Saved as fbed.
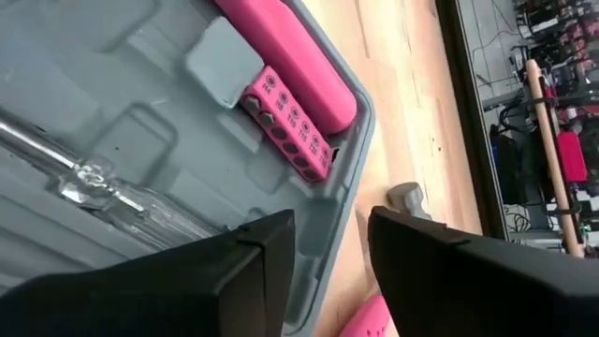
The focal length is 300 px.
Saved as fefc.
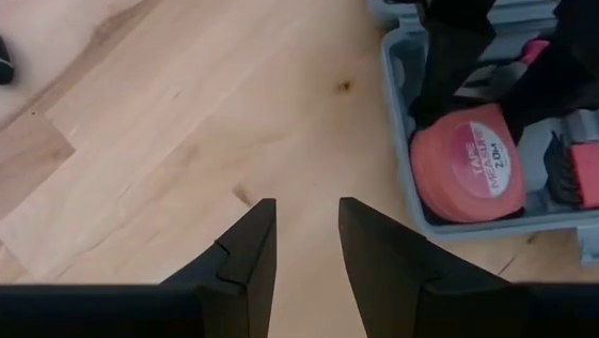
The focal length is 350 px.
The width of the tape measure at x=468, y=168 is 2.2 inches.
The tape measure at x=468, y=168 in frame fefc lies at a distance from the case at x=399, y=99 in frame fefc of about 2.2 inches.
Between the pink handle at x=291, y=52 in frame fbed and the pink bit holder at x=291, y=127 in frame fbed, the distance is 1.2 inches.
